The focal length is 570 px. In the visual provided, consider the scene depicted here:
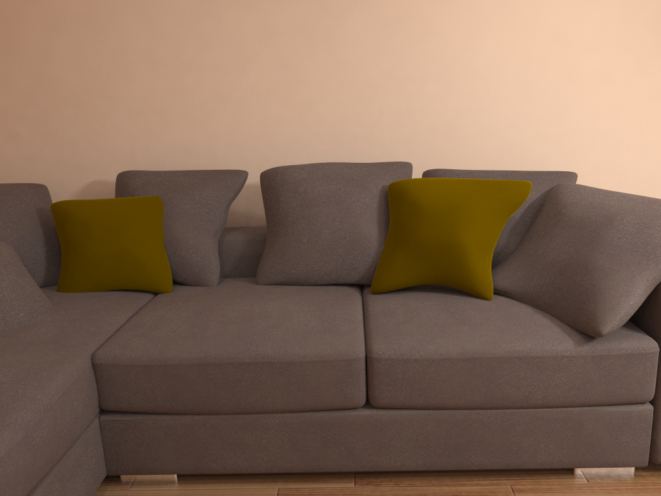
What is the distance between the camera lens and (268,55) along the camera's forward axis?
318 centimetres

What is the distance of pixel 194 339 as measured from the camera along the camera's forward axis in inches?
83.7

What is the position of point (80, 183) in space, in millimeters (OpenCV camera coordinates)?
(-1480, -380, 3386)

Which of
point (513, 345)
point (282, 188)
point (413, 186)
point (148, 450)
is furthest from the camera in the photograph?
point (282, 188)

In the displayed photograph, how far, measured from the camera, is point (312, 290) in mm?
2639

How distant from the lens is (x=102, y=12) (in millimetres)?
3155

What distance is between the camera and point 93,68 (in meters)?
3.23

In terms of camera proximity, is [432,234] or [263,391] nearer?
[263,391]

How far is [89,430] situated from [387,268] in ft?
4.42

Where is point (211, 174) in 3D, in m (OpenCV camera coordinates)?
(-0.63, -0.38, 3.01)

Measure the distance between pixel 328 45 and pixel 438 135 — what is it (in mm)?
793

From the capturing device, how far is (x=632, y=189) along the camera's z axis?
10.8 ft

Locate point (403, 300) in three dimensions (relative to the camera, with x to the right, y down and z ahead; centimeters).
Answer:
(31, 23, 245)

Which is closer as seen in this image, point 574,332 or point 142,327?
point 574,332

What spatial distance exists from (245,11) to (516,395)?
2.40 metres

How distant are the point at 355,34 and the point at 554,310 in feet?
6.06

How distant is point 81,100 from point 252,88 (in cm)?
99

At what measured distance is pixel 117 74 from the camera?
3.23 metres

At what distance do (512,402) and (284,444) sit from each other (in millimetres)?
841

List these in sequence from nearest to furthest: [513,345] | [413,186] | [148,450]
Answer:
[513,345] < [148,450] < [413,186]

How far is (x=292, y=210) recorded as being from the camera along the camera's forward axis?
274cm

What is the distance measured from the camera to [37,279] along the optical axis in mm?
2825

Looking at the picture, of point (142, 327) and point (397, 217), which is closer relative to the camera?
point (142, 327)
